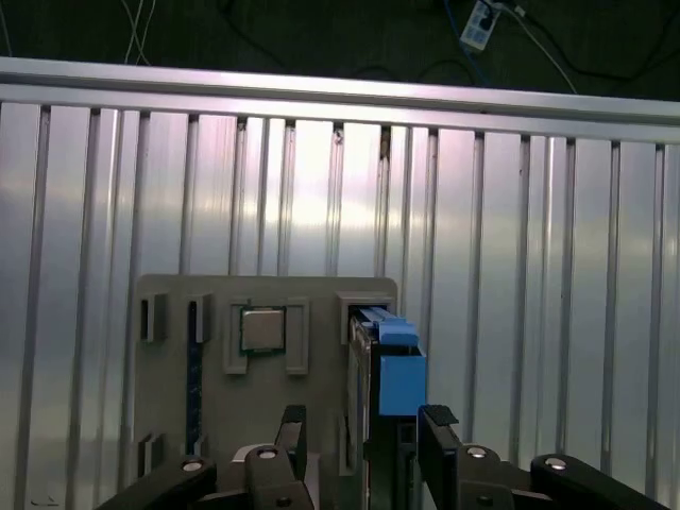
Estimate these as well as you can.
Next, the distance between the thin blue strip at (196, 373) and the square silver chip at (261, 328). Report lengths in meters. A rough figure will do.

0.06 metres

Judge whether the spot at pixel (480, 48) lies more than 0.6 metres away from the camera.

Yes

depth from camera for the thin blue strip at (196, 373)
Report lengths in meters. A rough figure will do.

0.32 metres

